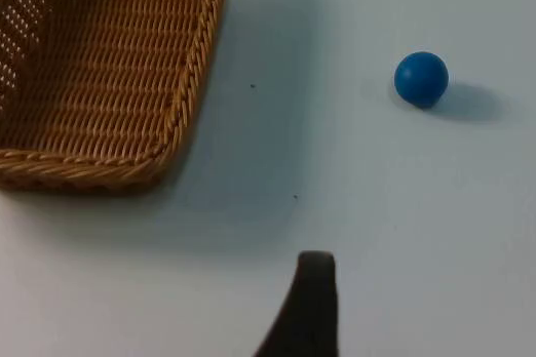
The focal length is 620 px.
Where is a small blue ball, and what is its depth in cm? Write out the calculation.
Location: (422, 79)
Endpoints: (405, 101), (437, 55)
Size in pixels = √((437 - 405)² + (101 - 55)²) = 56 px
Real size ≈ 4.4 cm
Depth = focal length × real size / size in pixels = 620 × 4.4 / 56 = 48.7 cm
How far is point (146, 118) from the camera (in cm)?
50.7
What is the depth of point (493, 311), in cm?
40.5
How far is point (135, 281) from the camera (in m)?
0.427
